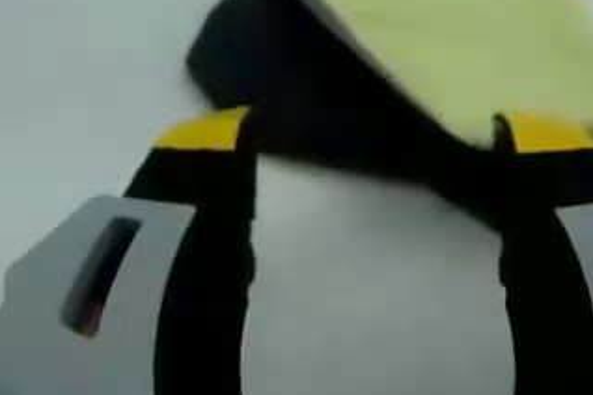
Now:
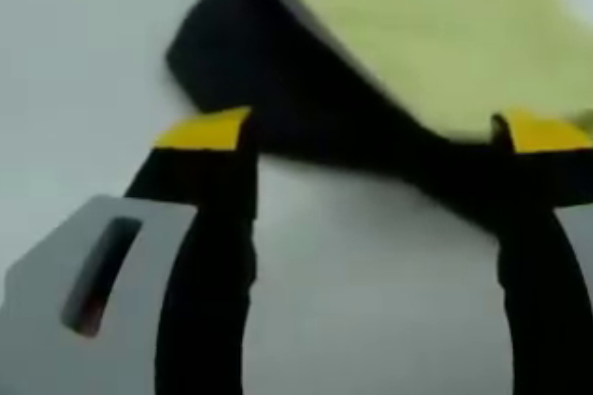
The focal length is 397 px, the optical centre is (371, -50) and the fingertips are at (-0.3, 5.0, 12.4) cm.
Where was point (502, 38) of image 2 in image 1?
[522, 41]
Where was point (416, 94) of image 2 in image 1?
[436, 97]
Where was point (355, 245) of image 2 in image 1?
[369, 248]
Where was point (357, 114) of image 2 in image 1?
[376, 117]
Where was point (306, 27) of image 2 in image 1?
[330, 28]
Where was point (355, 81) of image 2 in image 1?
[378, 84]
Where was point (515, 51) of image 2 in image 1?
[535, 54]
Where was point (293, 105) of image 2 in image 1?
[312, 107]
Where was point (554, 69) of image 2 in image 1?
[573, 73]
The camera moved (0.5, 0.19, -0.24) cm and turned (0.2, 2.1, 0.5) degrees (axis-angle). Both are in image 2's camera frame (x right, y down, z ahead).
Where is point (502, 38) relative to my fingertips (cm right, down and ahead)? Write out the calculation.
Match in image 1: (522, 41)
Lens distortion: too large to triangulate
Depth by eye ≈ 29.6 cm
Right of the camera ≈ 10.3 cm
Down from the camera ≈ 7.0 cm
Offset = (right, down, depth) - fingertips = (10.3, 7.0, 29.6) - (-0.3, 5.0, 12.4) = (10.6, 2.0, 17.2) cm
Is that point where the fingertips would close? no
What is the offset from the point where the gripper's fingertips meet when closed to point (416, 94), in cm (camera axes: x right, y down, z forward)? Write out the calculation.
Match in image 1: (436, 97)
Lens distortion: small
Corrected for the turn = (436, 97) rotated by (-0.2, -2.1, -0.5) degrees = (422, 97)
Parallax in x = 422 - 416 = 6 px, too small to triangulate
Depth by eye ≈ 21.2 cm
Right of the camera ≈ 2.5 cm
Down from the camera ≈ 8.1 cm
Offset = (right, down, depth) - fingertips = (2.5, 8.1, 21.2) - (-0.3, 5.0, 12.4) = (2.8, 3.1, 8.8) cm
Is that point where the fingertips would close? no
